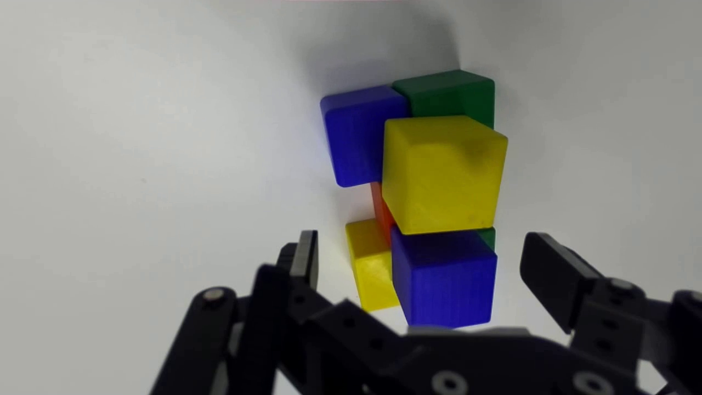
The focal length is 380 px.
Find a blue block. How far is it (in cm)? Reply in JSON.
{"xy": [357, 111], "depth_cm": 21.3}
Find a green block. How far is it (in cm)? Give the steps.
Position in the image: (454, 92)
Edge pixels: (392, 86), (494, 101)
Apparent span = sqrt((494 - 392)^2 + (101 - 86)^2) = 103 px
True span: about 6.4 cm
Distance = focal length * true span / apparent span = 380 * 6.4 / 103 = 23.6 cm
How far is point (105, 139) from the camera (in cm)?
25.3
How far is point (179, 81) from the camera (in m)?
0.243
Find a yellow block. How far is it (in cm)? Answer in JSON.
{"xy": [445, 150], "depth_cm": 17.5}
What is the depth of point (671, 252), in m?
0.358
